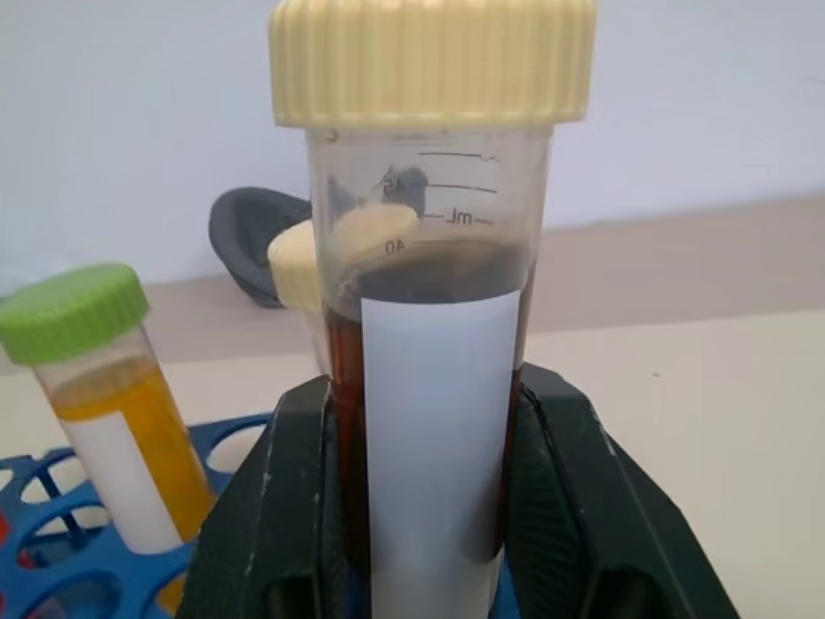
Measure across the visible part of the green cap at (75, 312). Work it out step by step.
Actual span ~ 3.5 cm
Edges: (1, 340), (142, 288)
Apparent span = sqrt((142 - 1)**2 + (340 - 288)**2) = 150 px
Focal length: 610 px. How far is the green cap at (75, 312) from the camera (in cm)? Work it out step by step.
Distance = focal length * actual span / apparent span = 610 * 3.5 / 150 = 14.2 cm
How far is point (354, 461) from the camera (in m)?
0.08
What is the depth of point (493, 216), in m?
0.06
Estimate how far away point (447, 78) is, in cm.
5.8
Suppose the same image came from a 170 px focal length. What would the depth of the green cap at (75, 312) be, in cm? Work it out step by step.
Distance = focal length * actual span / apparent span = 170 * 3.5 / 150 = 4.0 cm
